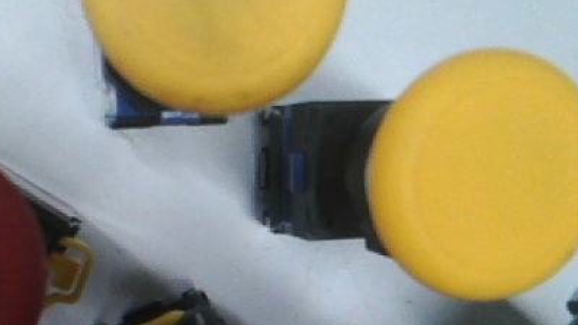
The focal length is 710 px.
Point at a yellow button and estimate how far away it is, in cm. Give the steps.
Location: (214, 29)
Opposite edges: (95, 31), (336, 31)
Size in pixels = 336 - 95 = 241 px
Physical size: about 3.4 cm
Depth = focal length * physical size / size in pixels = 710 * 3.4 / 241 = 10.0 cm
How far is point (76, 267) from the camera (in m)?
0.138
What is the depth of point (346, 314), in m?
0.189
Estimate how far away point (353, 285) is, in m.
0.188
